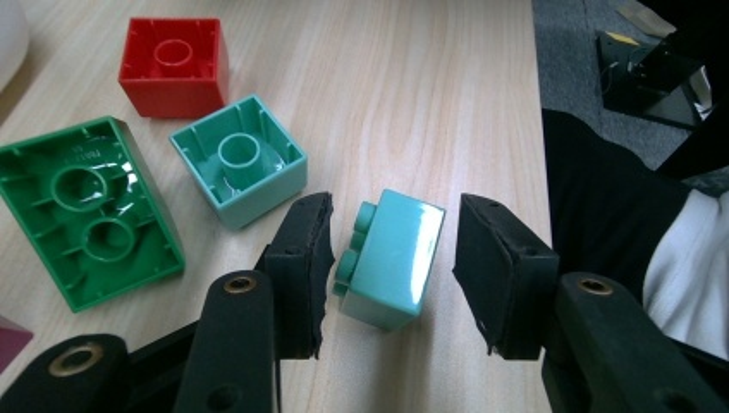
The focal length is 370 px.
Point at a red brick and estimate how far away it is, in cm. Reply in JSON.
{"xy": [176, 66], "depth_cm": 13.1}
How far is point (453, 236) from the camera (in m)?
0.14
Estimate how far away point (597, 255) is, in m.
0.21
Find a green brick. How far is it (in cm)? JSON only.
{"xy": [86, 210], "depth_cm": 10.4}
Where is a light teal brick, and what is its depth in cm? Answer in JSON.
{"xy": [391, 257], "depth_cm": 10.0}
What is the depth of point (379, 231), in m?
0.10
